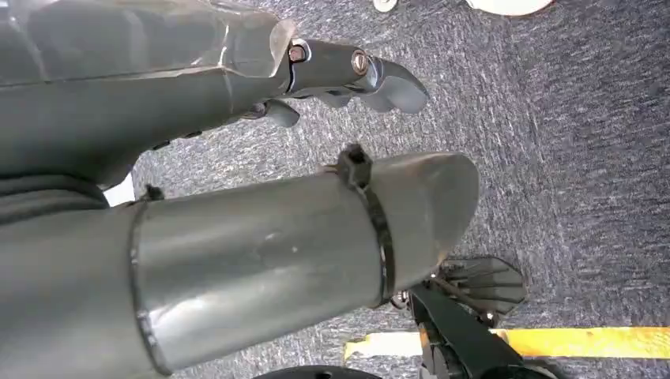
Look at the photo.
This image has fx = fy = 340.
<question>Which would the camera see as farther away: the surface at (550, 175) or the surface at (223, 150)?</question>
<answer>surface at (223, 150)</answer>
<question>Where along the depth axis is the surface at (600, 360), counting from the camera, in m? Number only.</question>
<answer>0.496</answer>
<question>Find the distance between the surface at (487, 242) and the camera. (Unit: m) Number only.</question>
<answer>0.562</answer>
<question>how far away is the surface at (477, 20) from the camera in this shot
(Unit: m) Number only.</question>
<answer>0.554</answer>
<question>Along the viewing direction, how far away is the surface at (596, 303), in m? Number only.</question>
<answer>0.495</answer>
